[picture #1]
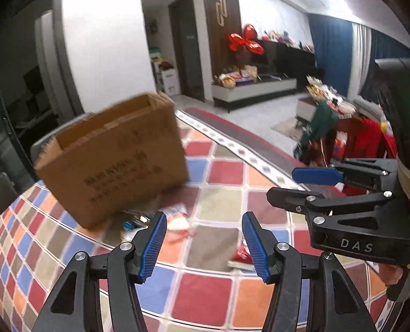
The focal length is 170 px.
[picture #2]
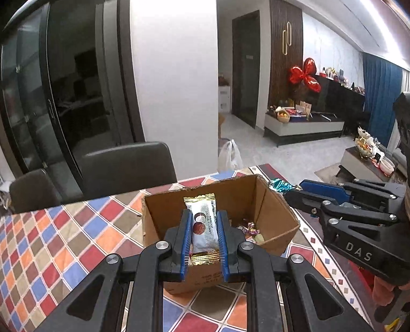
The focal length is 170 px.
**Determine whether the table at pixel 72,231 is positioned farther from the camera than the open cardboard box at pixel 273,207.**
Yes.

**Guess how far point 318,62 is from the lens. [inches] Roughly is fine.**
74 inches.

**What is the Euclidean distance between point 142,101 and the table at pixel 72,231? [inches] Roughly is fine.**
37 inches.

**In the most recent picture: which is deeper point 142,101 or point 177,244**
Point 142,101.

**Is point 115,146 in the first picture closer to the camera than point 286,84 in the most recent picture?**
Yes.

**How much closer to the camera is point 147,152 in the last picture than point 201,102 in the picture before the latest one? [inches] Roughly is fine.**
86 inches.

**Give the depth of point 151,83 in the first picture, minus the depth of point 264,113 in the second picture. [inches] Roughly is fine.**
-46 inches.

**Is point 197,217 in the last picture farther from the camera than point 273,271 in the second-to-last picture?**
Yes.

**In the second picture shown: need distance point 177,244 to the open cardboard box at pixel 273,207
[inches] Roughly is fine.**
10 inches.

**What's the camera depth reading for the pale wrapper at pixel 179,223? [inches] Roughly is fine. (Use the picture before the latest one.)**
9 inches.

